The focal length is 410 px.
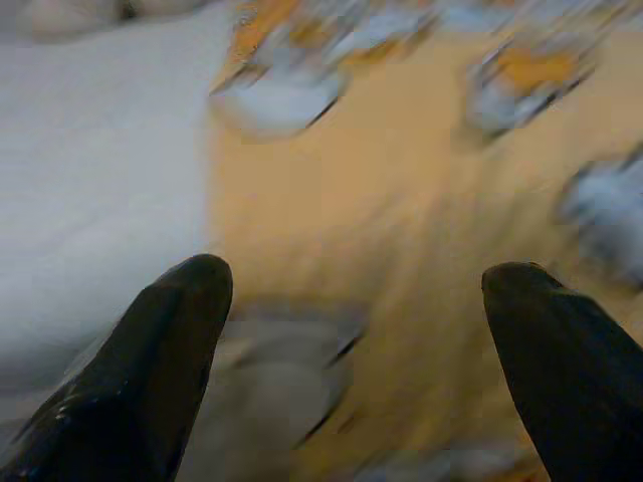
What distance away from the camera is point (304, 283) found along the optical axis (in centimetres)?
32.4

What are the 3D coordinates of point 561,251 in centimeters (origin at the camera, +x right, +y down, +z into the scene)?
(19.4, 0.6, 33.6)

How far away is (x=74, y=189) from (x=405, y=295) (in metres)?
0.364

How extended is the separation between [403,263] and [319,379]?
0.135 meters

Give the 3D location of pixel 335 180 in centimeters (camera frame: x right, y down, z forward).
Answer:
(0.8, -5.6, 36.1)

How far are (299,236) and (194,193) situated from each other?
13.2 cm

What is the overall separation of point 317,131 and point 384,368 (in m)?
0.238

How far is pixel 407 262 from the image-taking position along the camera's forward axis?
1.059ft

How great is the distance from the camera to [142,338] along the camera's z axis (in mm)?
65

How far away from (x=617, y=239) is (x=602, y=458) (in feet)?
1.123

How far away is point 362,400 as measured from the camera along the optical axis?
14.76 inches

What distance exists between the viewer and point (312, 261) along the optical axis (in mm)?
327

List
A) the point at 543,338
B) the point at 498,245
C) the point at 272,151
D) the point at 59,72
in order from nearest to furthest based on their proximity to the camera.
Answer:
the point at 543,338
the point at 498,245
the point at 272,151
the point at 59,72

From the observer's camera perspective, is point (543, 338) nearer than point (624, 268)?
Yes

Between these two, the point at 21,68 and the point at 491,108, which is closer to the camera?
the point at 491,108

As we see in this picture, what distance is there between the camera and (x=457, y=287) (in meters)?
0.329

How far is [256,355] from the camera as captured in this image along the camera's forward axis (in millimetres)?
350

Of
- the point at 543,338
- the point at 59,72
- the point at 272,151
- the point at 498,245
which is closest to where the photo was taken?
the point at 543,338

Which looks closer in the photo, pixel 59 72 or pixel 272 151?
pixel 272 151

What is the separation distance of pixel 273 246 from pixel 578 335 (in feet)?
0.931

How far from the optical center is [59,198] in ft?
1.393

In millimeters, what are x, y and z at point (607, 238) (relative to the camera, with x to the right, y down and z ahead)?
(233, -5, 337)

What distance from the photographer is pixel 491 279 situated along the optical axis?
0.097 metres
